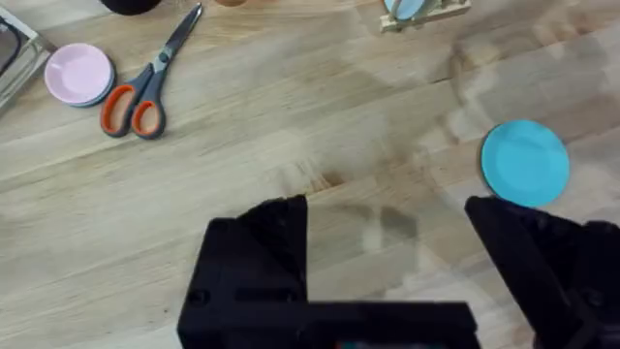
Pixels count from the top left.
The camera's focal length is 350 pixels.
The surface at <130, 264> and the surface at <118, 61> are 10.3 inches apart.
From where the picture was taken, the surface at <130, 264> is about 16.6 inches away.
The distance between the lens and the surface at <118, 61> is 18.2 inches.
The z-distance from the camera to the surface at <317, 133> is 18.0 inches.
The surface at <196, 161> is at a depth of 17.5 inches.
The surface at <100, 111> sits 17.8 inches from the camera.
